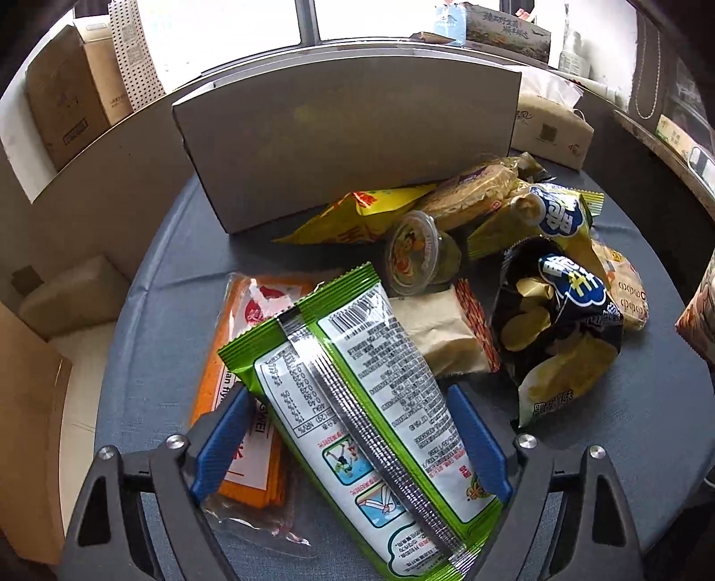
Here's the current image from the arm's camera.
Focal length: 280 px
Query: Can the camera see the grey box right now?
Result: yes
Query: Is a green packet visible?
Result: yes
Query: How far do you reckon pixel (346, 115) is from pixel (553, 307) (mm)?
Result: approximately 175 millimetres
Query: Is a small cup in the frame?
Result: yes
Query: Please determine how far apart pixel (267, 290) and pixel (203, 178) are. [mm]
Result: approximately 102 millimetres
